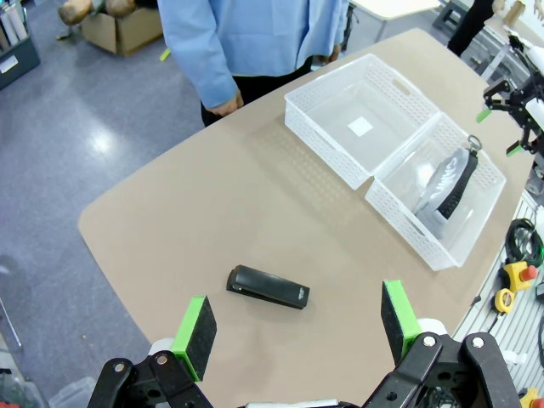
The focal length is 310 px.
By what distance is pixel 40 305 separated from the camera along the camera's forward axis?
113.4 centimetres

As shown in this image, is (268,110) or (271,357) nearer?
(271,357)

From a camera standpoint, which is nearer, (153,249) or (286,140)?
(153,249)

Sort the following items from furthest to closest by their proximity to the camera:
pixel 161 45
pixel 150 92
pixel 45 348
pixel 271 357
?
pixel 161 45 > pixel 150 92 > pixel 45 348 > pixel 271 357

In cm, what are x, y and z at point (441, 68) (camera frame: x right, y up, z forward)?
(53.0, 44.5, 80.2)

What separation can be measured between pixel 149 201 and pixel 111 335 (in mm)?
1001

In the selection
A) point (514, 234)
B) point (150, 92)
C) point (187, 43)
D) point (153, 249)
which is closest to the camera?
point (153, 249)

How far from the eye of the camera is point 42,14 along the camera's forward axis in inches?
85.69

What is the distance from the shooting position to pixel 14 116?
1571 mm

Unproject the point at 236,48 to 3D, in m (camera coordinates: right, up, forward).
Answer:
(-0.083, 0.365, 0.633)

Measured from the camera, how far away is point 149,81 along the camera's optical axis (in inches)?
70.79

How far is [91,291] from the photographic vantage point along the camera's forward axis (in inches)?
47.95

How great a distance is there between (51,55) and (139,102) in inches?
47.80

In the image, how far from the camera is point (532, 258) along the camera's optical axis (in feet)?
2.261

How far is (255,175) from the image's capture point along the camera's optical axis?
1.775 ft

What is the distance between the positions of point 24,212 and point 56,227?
0.892 ft

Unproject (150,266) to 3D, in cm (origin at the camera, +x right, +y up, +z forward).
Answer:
(-19.0, -8.8, 44.8)

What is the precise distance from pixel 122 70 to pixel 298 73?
64.06 inches

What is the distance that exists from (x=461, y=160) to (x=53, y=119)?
215.5 centimetres

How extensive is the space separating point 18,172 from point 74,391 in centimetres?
129.5

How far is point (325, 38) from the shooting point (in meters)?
0.691

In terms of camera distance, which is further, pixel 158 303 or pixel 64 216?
pixel 64 216

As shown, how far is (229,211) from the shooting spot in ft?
1.658
